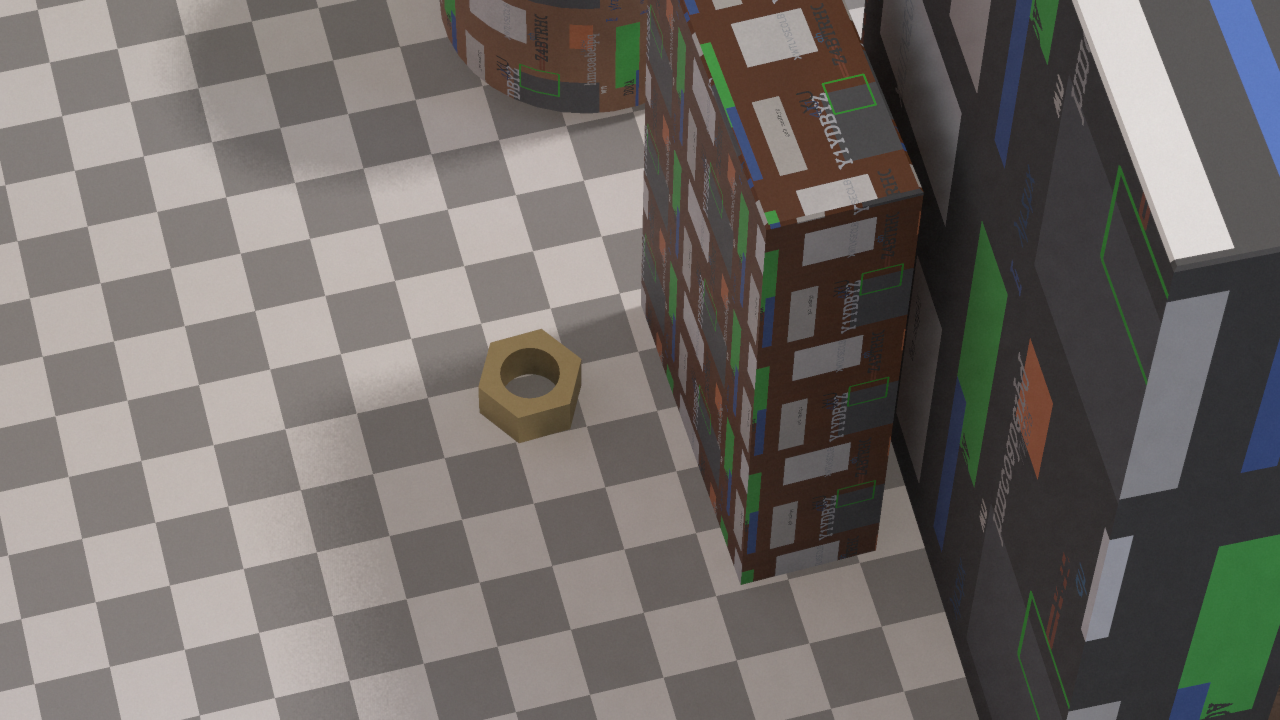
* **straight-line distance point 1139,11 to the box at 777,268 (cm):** 14.6
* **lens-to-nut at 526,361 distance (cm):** 102.4
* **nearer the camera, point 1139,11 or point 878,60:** point 1139,11
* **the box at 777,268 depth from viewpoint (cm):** 86.7
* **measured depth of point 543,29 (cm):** 103.9
